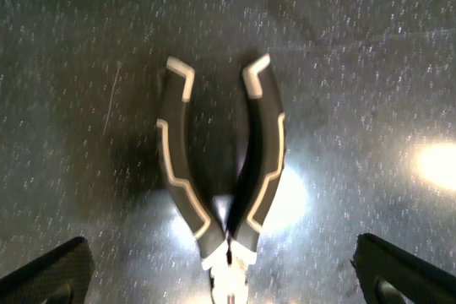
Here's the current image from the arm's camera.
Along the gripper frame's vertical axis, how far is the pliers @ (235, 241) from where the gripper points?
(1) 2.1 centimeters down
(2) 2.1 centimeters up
1

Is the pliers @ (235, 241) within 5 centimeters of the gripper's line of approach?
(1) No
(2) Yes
2

